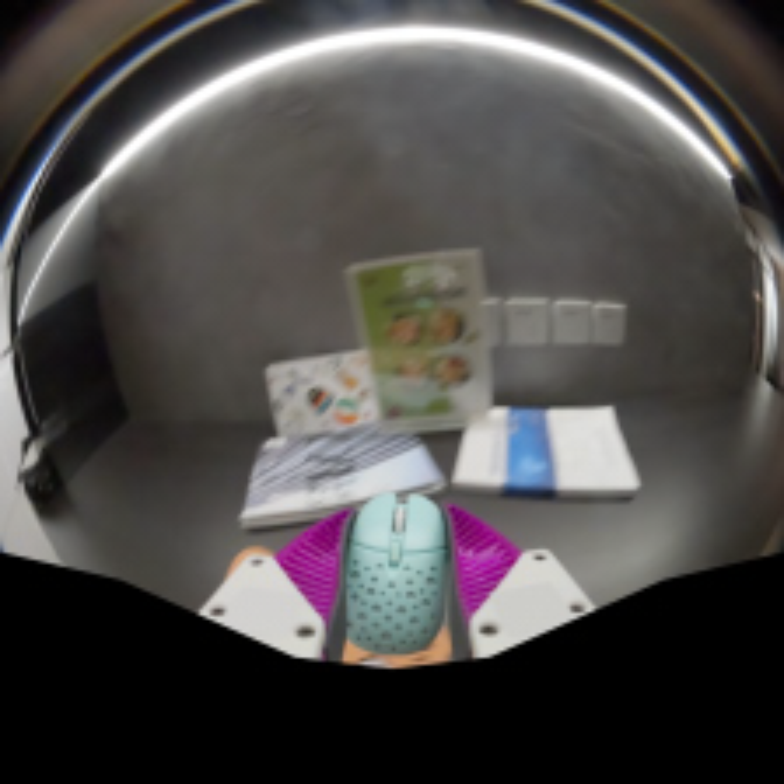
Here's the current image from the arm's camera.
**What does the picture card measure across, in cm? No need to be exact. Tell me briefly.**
Best guess: 20 cm.

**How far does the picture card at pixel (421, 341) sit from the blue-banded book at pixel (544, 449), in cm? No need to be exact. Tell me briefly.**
Roughly 27 cm.

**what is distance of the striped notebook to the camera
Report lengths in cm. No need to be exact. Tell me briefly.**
It's about 46 cm away.

